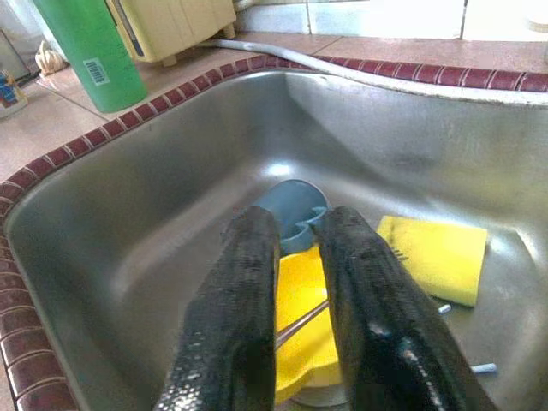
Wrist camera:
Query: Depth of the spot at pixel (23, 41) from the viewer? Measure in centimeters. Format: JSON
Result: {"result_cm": 64.4}
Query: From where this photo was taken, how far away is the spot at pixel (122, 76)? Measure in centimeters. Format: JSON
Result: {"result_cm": 36.9}
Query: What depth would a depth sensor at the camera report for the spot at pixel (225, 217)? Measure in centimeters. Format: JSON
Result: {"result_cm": 43.5}
